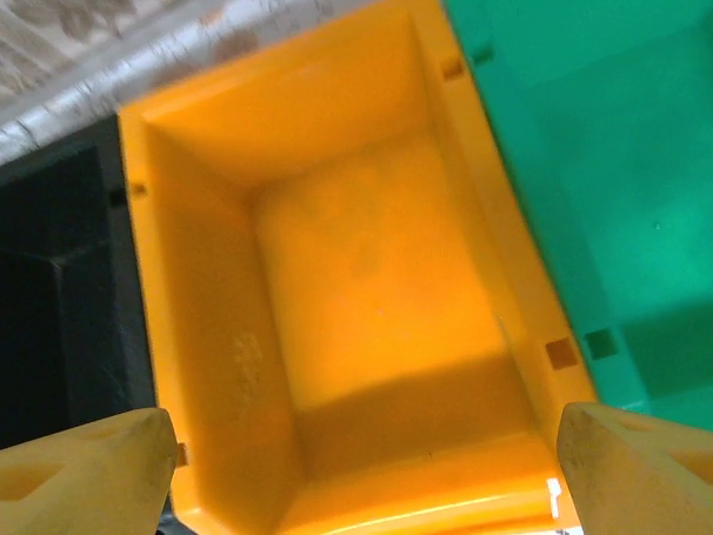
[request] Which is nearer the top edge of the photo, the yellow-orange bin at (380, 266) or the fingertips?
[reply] The yellow-orange bin at (380, 266) is nearer the top of the photo than the fingertips.
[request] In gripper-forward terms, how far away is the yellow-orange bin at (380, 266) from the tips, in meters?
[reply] Around 0.119 meters to go.
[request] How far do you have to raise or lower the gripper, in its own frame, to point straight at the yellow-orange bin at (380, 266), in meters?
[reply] Go 0.023 meters down.
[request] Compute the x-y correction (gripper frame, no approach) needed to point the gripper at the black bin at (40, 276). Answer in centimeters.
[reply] It's 17.2 centimeters left and 4.3 centimeters down in the gripper's frame.
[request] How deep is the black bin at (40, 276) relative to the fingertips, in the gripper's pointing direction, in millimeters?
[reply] About 147 millimeters.
